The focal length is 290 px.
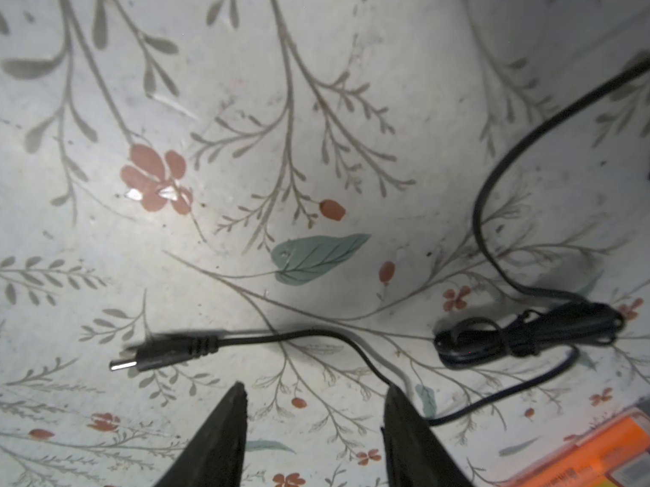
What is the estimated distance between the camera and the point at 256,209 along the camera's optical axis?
85mm

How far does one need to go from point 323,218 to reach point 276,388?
75mm

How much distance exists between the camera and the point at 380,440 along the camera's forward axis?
153mm

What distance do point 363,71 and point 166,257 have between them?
7.6 cm

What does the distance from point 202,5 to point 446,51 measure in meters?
0.06

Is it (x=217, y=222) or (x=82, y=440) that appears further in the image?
(x=82, y=440)

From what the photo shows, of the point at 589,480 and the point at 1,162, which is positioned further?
the point at 589,480

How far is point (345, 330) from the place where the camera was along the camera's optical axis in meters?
0.11

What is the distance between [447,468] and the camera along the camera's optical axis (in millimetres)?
64

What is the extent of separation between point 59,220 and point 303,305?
76 mm

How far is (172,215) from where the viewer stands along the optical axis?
82 millimetres

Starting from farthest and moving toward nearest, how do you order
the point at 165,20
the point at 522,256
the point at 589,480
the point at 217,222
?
the point at 589,480
the point at 522,256
the point at 217,222
the point at 165,20

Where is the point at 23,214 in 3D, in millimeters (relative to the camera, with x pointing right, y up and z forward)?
(-82, 7, 76)

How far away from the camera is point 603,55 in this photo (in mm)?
80

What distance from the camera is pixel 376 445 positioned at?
0.507 feet

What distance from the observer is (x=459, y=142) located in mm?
85

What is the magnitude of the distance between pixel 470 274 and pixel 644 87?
0.07 meters

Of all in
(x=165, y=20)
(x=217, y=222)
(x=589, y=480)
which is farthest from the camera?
(x=589, y=480)

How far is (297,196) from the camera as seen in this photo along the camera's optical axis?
0.09m

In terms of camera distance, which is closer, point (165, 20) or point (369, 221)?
point (165, 20)

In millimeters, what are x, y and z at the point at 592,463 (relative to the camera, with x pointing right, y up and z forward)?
(159, -122, 177)

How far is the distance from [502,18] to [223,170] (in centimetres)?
8.0

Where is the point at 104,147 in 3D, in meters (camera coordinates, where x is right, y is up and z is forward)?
(-0.057, 0.023, 0.071)
